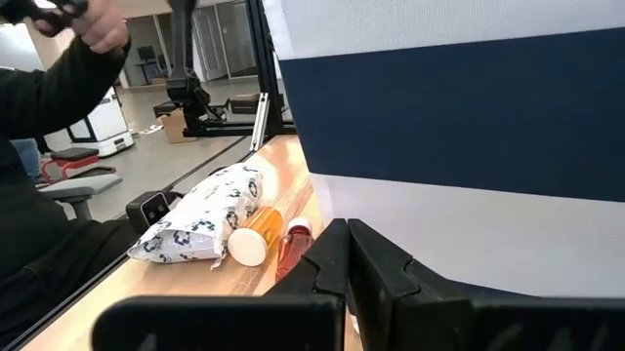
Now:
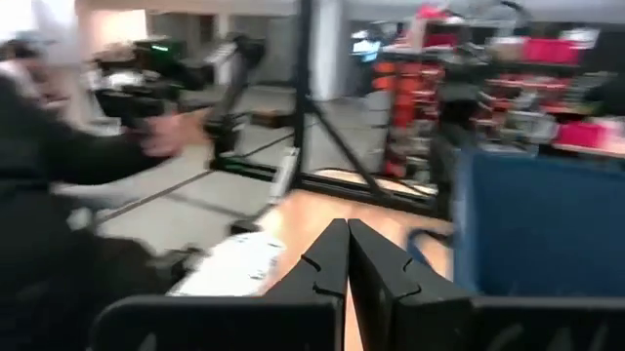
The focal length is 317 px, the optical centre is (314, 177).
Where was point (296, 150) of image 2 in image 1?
[264, 95]
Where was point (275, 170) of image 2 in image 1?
[254, 122]
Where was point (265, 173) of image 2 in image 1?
[244, 127]
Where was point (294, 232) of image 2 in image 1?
[277, 167]
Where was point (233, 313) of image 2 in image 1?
on the gripper
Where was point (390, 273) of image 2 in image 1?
on the gripper
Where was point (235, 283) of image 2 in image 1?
[216, 202]
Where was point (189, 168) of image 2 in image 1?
[182, 165]
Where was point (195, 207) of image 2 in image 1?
hidden
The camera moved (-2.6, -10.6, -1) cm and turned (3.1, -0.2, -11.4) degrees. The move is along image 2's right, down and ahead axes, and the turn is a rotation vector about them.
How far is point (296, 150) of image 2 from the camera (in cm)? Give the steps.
Match in image 1: (264, 95)
Lens distortion: small
Without the rotation = (264, 95) rotated by (-3.1, 0.2, 11.4) degrees = (281, 105)
Disparity in y = 105 - 150 = -45 px
Pixels from centre = 105 - 177 = -72 px
Depth = (focal length * move down - pixels from centre * move ahead) / disparity = (317 * (-10.6) - (-72) * (-1)) / (-45) = (-3360.2 - 72) / (-45) = -3432.2 / (-45) = 76.3 cm
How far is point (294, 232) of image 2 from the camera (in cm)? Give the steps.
Match in image 1: (277, 167)
Lens distortion: small
Without the rotation = (277, 167) rotated by (-3.1, 0.2, 11.4) degrees = (279, 177)
Disparity in y = 177 - 232 = -55 px
Pixels from centre = 177 - 177 = 0 px
Depth = (focal length * move down - pixels from centre * move ahead) / disparity = (317 * (-10.6) - 0 * (-1)) / (-55) = (-3360.2 - 0) / (-55) = -3360.2 / (-55) = 61.1 cm
